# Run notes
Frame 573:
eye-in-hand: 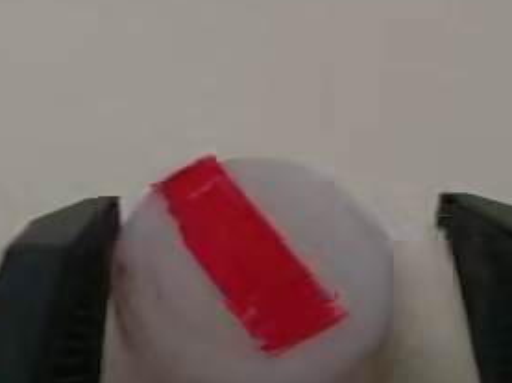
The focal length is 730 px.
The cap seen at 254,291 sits 3.5 in from the camera.
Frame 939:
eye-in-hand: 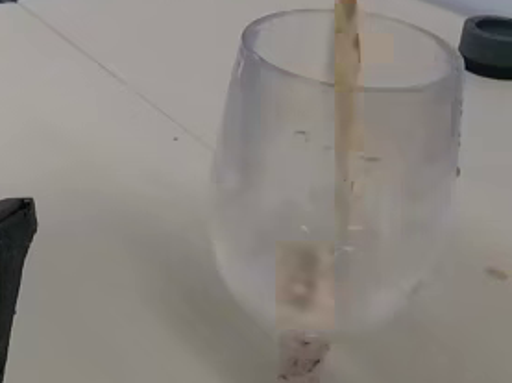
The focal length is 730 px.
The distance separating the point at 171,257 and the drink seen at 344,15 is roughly 8.2 in.
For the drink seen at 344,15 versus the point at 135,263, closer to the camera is the drink seen at 344,15.
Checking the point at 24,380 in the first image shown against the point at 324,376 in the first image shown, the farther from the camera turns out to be the point at 324,376 in the first image shown.
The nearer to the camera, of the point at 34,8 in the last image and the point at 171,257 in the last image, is the point at 171,257 in the last image.
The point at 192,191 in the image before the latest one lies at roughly 3.8 in from the camera.
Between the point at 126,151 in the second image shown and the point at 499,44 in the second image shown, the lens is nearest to the point at 126,151 in the second image shown.
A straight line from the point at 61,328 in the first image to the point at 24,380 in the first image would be 0.3 in long.
